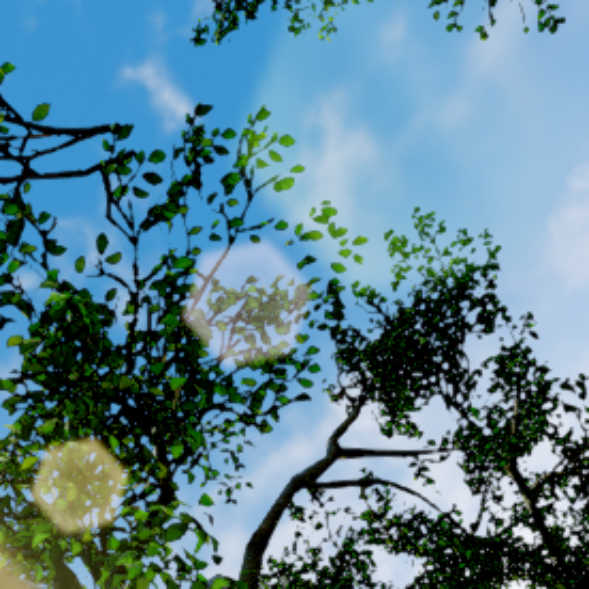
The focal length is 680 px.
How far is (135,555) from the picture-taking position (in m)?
3.78

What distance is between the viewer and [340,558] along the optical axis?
16200 mm

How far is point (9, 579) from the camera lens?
6.35m

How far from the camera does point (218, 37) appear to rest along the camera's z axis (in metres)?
27.0

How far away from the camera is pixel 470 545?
36.1 ft

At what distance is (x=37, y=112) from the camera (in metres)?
3.81

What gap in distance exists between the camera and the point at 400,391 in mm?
11196

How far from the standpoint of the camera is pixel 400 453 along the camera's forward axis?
965 centimetres
